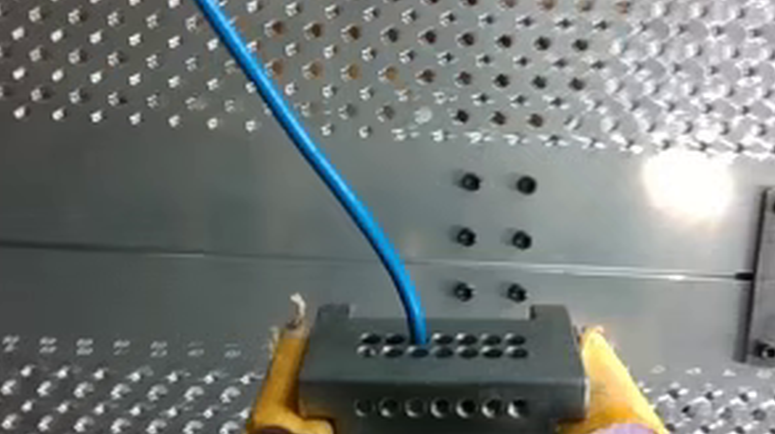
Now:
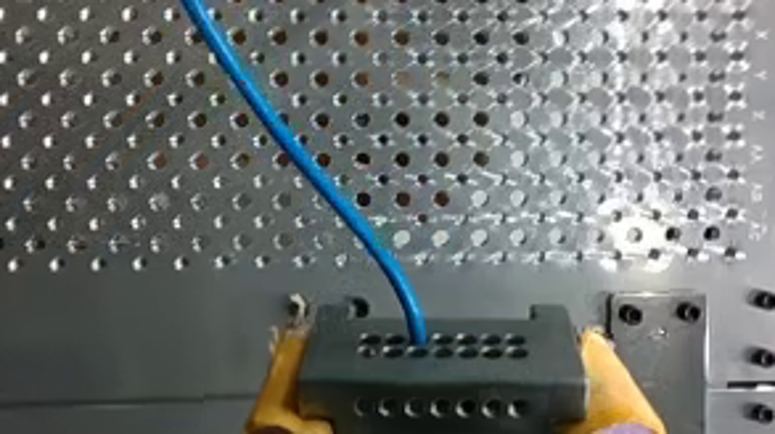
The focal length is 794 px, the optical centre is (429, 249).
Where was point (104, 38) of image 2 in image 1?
out of view
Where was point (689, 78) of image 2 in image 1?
out of view
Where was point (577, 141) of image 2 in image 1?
[750, 37]
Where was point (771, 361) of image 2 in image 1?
out of view
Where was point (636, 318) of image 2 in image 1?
out of view
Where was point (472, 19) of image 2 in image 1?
out of view
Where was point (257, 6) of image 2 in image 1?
out of view
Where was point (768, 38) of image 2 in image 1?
out of view
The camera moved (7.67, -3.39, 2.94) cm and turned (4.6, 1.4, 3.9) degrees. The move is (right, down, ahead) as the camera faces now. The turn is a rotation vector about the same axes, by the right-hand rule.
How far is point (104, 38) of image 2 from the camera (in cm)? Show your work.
In image 1: out of view, so can't triangulate
Depth by eye ≈ 38.8 cm
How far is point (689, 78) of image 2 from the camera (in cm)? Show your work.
In image 1: out of view, so can't triangulate
Depth by eye ≈ 40.5 cm
